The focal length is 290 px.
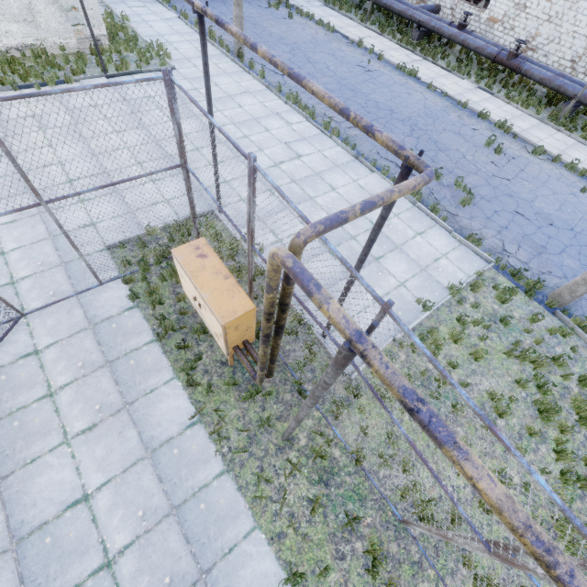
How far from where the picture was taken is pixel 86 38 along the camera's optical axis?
42.5ft

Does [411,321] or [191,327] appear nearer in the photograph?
[191,327]

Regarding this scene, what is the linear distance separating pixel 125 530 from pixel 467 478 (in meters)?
5.43

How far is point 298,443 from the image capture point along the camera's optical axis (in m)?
5.59

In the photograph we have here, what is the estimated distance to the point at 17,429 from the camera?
5129mm

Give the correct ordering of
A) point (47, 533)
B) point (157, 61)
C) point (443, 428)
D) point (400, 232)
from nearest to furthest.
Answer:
1. point (443, 428)
2. point (47, 533)
3. point (400, 232)
4. point (157, 61)

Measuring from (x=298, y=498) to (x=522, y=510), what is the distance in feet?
15.0

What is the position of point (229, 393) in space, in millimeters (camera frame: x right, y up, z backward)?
(-1285, -2025, -5918)

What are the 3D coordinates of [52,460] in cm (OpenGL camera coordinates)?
(-406, -282, -495)

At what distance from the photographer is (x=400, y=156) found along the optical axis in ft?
10.5

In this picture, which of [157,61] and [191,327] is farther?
[157,61]

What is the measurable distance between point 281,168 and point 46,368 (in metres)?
8.62

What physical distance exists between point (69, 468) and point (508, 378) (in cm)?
912

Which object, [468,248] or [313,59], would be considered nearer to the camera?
[468,248]

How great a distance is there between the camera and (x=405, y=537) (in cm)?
501

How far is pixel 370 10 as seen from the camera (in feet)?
66.7

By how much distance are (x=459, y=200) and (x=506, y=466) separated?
8.42m

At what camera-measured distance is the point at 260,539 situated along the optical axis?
4742 millimetres

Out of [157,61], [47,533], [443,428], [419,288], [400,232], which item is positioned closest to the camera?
[443,428]

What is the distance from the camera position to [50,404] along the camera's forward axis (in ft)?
17.7

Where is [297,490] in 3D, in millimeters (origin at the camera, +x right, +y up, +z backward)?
(73, -3469, -5176)

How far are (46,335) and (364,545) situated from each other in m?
7.23

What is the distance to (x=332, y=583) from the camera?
15.0 feet
